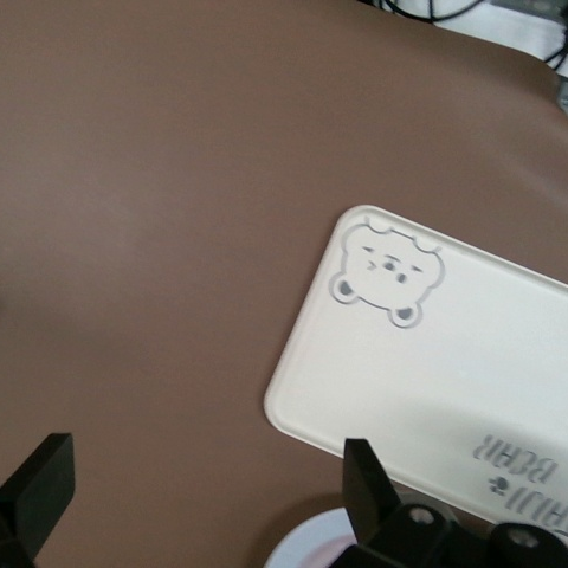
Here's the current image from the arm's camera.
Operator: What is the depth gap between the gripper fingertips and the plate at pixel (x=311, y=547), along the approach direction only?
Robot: 28.9 centimeters
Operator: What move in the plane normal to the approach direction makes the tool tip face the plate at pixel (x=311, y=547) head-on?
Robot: right 8.6 centimeters, down 23.2 centimeters
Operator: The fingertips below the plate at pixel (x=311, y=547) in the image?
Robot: no
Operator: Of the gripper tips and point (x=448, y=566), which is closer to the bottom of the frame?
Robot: point (x=448, y=566)
